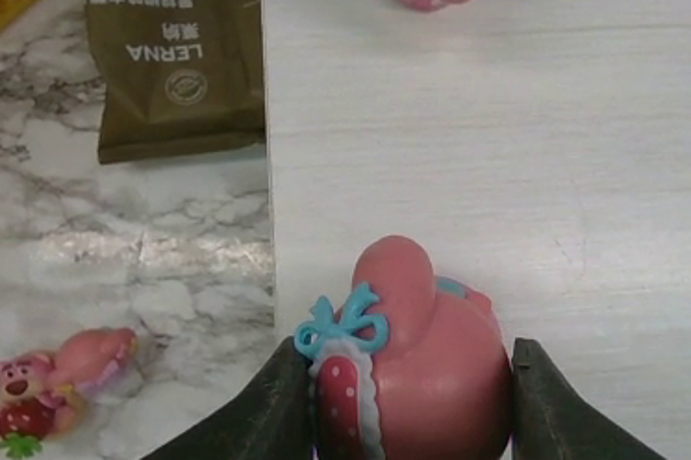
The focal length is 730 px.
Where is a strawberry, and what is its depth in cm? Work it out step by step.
Location: (23, 421)
Opposite edges: (25, 401), (25, 457)
Size in the image = 457 - 401 = 56 px
Real size: about 3.5 cm
Depth = focal length * real size / size in the image = 730 * 3.5 / 56 = 45.6 cm
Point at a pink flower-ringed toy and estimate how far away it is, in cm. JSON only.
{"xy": [410, 373], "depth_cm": 12.3}
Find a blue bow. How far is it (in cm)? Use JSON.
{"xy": [310, 336], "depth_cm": 13.2}
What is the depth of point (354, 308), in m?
0.128
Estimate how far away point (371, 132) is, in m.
0.182
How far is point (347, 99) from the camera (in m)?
0.183
